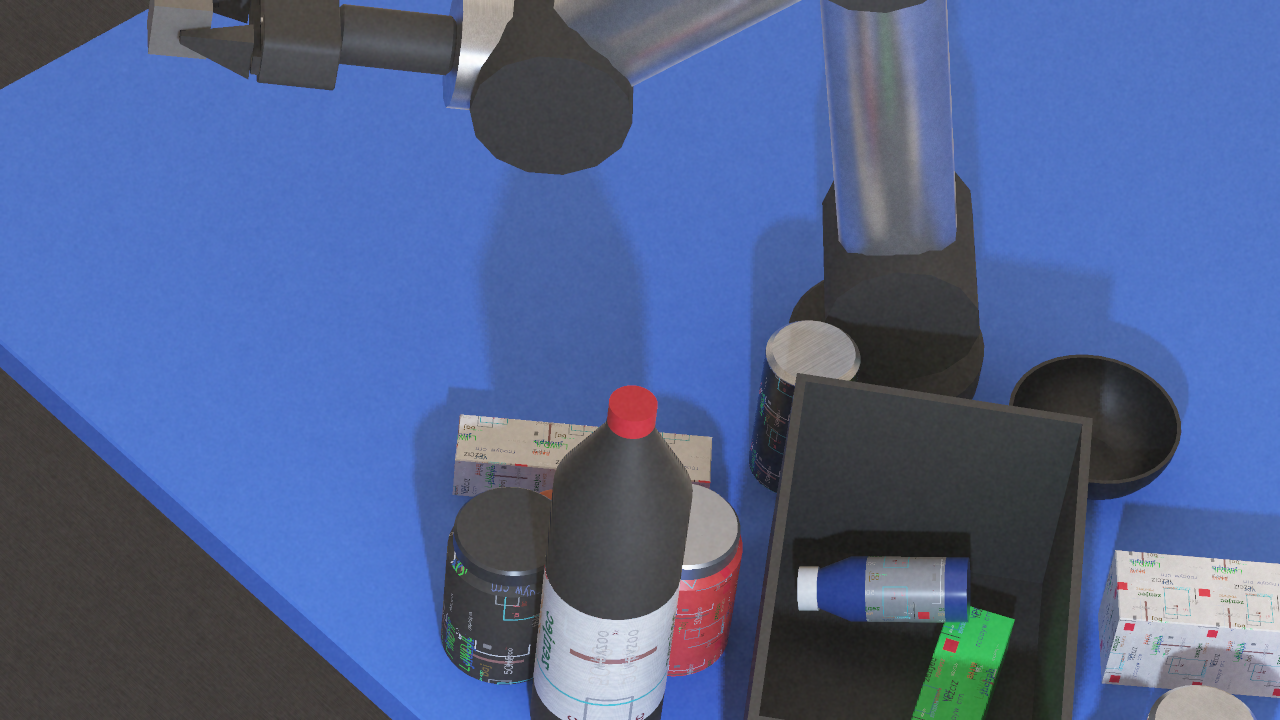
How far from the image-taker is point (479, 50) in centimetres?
257.9

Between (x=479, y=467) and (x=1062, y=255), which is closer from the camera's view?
(x=479, y=467)

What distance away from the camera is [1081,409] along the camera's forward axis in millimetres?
2797

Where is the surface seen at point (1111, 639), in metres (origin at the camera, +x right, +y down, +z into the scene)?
(0.320, 0.190, 2.612)

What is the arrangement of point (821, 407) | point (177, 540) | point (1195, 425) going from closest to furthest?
point (821, 407)
point (1195, 425)
point (177, 540)

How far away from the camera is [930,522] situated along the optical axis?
8.729ft

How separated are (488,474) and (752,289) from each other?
0.963 feet

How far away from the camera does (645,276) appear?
112.91 inches

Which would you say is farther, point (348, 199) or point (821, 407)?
point (348, 199)

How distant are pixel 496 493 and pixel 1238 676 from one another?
1.721 ft

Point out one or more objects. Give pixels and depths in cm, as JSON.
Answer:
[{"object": "bottle", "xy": [612, 570], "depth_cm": 240.5}, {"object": "cube", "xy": [175, 21], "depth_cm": 256.2}]

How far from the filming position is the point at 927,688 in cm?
257.1

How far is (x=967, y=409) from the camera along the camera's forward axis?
8.446ft

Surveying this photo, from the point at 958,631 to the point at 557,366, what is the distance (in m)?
0.381

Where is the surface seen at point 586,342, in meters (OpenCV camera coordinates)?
(-0.039, -0.013, 2.817)

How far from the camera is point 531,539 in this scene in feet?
8.296

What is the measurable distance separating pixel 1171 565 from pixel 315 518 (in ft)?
1.941

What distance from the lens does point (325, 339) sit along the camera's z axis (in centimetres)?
279.7
